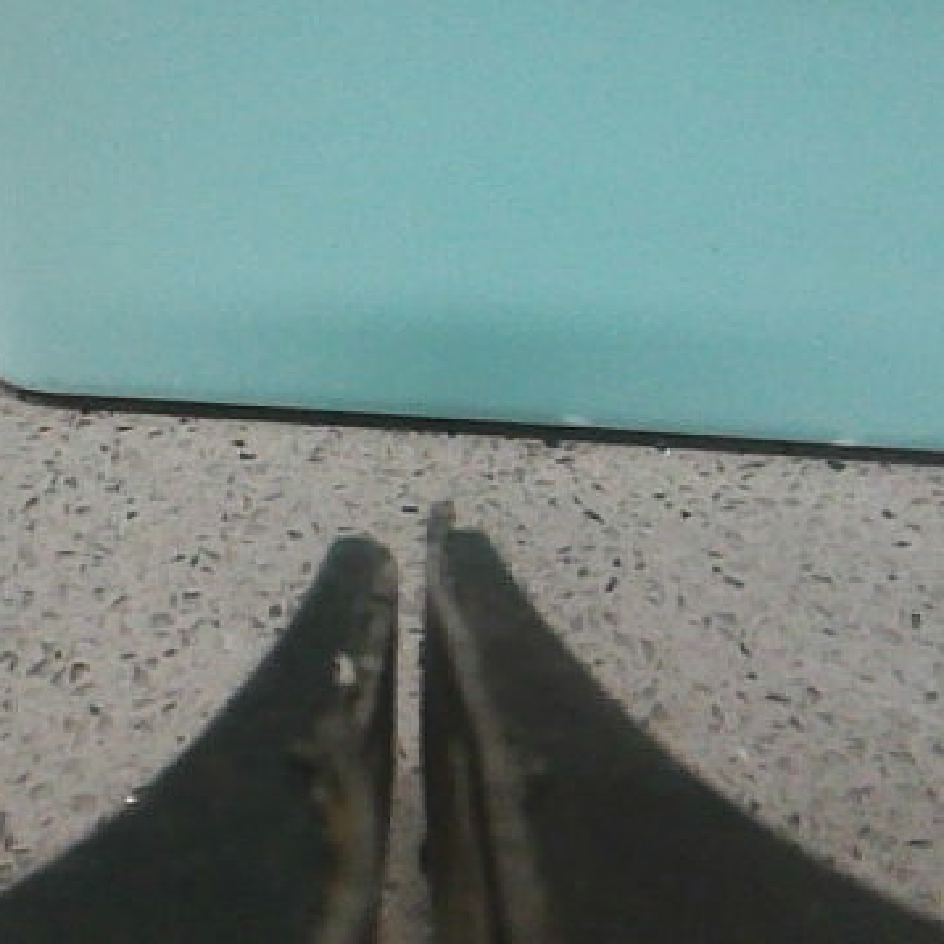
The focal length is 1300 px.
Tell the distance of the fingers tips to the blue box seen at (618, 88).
approximately 8.2 centimetres
